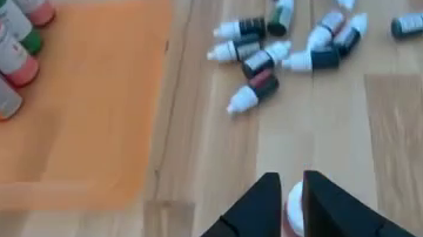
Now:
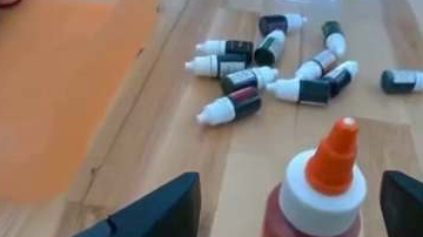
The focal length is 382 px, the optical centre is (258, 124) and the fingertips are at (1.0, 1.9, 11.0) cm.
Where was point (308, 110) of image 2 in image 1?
[323, 76]
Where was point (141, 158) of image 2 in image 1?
[190, 154]
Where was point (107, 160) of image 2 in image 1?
[164, 159]
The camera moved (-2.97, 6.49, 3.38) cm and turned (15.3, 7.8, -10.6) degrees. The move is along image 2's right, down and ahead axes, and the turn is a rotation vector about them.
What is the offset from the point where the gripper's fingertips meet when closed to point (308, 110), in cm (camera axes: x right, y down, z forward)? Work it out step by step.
Match in image 1: (323, 76)
Lens distortion: small
Corrected for the turn = (323, 76) rotated by (-15.3, -7.8, 10.6) degrees = (269, 186)
Shift in y = 186 − 110 = 76 px
Pixels from centre = 186 − 124 = 62 px
Depth = (focal length × move down − pixels from centre × move ahead) / shift = (382 × 6.49 − 62 × 3.38) / 76 = (2479.18 − 209.56) / 76 = 2269.62 / 76 = 29.9 cm
Right of the camera = (x − centre x) × depth / focal length = (308 − 258) × 29.9 / 382 = 3.9 cm
Down from the camera = (y − centre y) × depth / focal length = (110 − 124) × 29.9 / 382 = -1.1 cm
Offset = (right, down, depth) − fingertips = (3.9, -1.1, 29.9) − (1.0, 1.9, 11.0) = (2.9, -3.0, 18.9) cm
Between the fingers? no
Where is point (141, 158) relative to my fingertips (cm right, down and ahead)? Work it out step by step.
Match in image 1: (190, 154)
Lens distortion: small
Corrected for the turn = (190, 154) rotated by (-15.3, -7.8, 10.6) degrees = (114, 244)
Shift in y = 244 − 158 = 86 px
Pixels from centre = 244 − 124 = 120 px
Depth = (focal length × move down − pixels from centre × move ahead) / shift = (382 × 6.49 − 120 × 3.38) / 86 = (2479.18 − 405.6) / 86 = 2073.58 / 86 = 24.1 cm
Right of the camera = (x − centre x) × depth / focal length = (141 − 258) × 24.1 / 382 = -7.4 cm
Down from the camera = (y − centre y) × depth / focal length = (158 − 124) × 24.1 / 382 = 2.1 cm
Offset = (right, down, depth) − fingertips = (-7.4, 2.1, 24.1) − (1.0, 1.9, 11.0) = (-8.4, 0.2, 13.1) cm
Between the fingers? no
